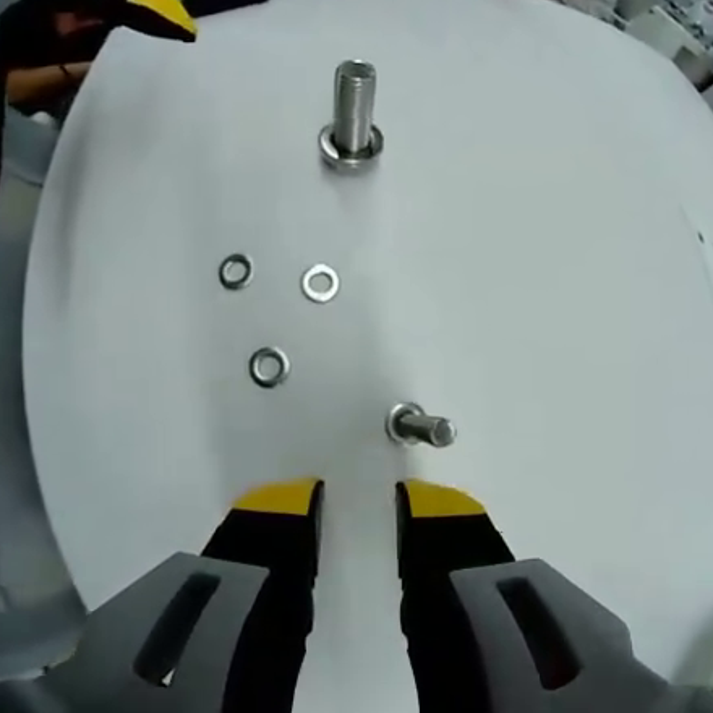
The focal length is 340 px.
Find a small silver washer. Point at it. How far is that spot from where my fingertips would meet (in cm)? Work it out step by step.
Where the fingertips would meet: at (354, 489), depth ~ 12.5 cm
Small silver washer: at (264, 378), depth ~ 15.8 cm
Forward = object depth - fingertip depth = 15.8 - 12.5 = 3.3 cm
Right of the fingertips ~ -4.1 cm
Down from the fingertips ~ -4.0 cm
Total distance = sqrt(forward**2 + right**2 + down**2) = sqrt(3.3**2 + (-4.1)**2 + (-4.0)**2) = 6.6 cm
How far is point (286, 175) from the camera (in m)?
0.182
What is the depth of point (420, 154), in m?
0.187
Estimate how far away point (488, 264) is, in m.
0.172
